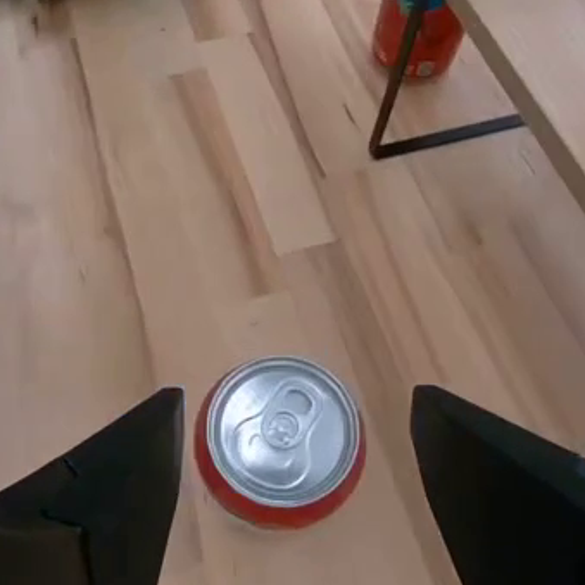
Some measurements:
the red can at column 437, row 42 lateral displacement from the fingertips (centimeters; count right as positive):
12.3
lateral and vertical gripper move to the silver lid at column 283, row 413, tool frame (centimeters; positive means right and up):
(0.1, -4.8)
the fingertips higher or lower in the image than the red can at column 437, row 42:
lower
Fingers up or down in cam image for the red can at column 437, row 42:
up
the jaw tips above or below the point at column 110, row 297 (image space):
below
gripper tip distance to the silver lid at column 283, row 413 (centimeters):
9.3
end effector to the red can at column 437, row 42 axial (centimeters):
35.0
